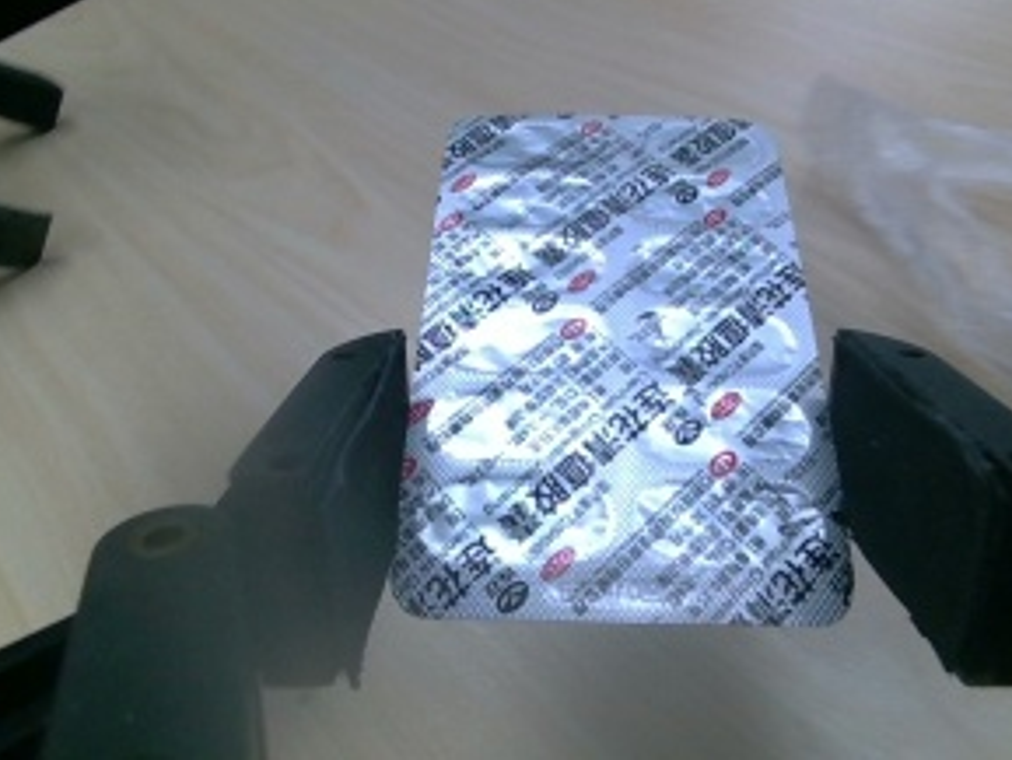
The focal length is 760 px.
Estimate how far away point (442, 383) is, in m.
0.097
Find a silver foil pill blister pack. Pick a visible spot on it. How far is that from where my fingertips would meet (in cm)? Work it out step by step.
Where the fingertips would meet: pixel (612, 383), depth ≈ 11.2 cm
Silver foil pill blister pack: pixel (621, 492), depth ≈ 9.0 cm
Ahead = object depth − fingertip depth = 9.0 − 11.2 = -2.2 cm
Right of the fingertips ≈ -0.1 cm
Down from the fingertips ≈ 1.1 cm
Straight-line distance = √(ahead² + right² + down²) = √((-2.2)² + (-0.1)² + 1.1²) = 2.5 cm
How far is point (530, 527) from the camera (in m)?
0.088
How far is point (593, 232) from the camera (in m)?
0.115
